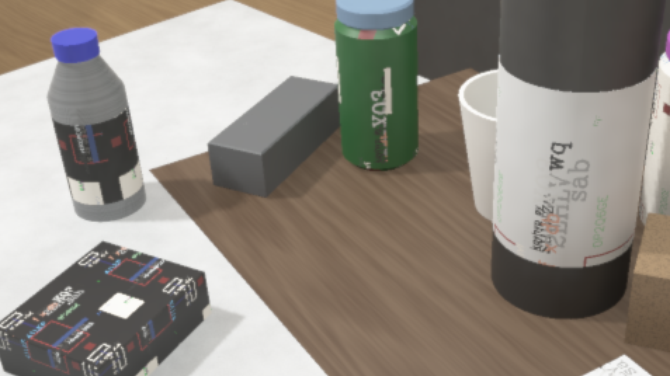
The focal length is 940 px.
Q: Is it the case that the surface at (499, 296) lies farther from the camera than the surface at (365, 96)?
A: no
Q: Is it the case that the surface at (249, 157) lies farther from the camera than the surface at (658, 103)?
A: yes
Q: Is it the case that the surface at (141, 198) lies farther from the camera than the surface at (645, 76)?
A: yes
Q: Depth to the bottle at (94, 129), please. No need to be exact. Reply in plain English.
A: From where the picture was taken, the bottle at (94, 129) is about 66 cm away.
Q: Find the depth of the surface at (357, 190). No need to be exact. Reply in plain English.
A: The surface at (357, 190) sits 72 cm from the camera.
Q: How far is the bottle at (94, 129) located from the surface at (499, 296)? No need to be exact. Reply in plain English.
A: A straight line from the bottle at (94, 129) to the surface at (499, 296) would be 30 cm long.
